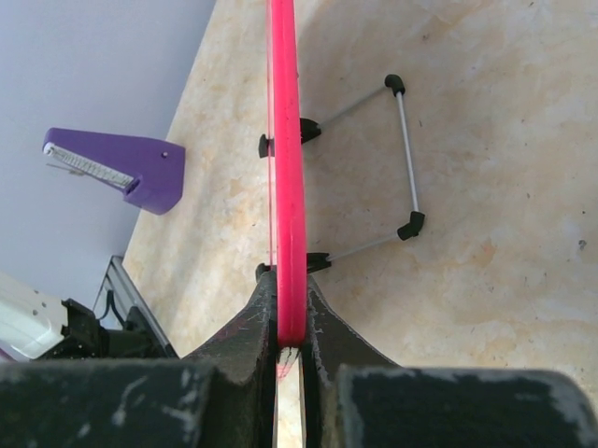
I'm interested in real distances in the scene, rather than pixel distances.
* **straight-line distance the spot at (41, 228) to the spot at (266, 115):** 532 millimeters
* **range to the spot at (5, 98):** 681 millimeters
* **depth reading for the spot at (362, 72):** 408 millimeters
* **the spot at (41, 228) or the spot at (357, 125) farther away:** the spot at (41, 228)
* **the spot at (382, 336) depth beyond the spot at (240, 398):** 271 millimeters
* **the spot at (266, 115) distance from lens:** 526 millimeters
